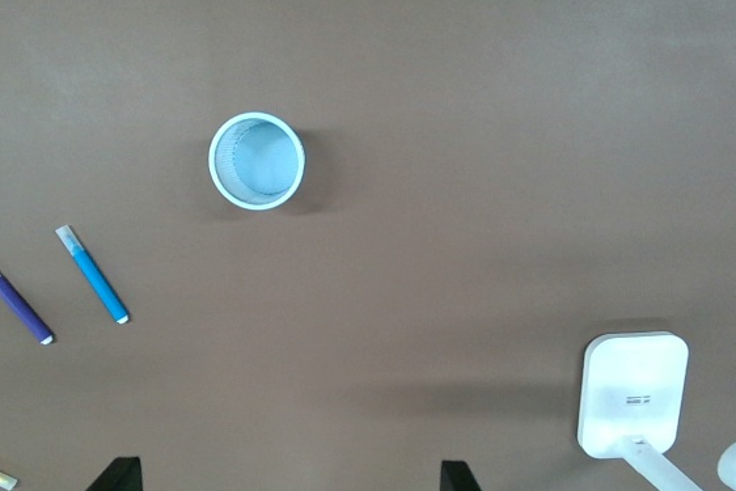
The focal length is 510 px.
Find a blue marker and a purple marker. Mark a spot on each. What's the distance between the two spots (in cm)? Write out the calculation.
Blue marker: pixel (79, 253), depth ≈ 59.7 cm
Purple marker: pixel (0, 283), depth ≈ 60.9 cm
Offset in the image plane ≈ 10.8 cm
Depth offset = 60.9 − 59.7 = 1.2 cm
Total distance = √(offset in the image plane² + depth offset²) = √(10.8² + 1.2²) = 10.9 cm
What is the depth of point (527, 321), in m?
0.62
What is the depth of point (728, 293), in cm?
60.4
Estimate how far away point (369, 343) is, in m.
0.63
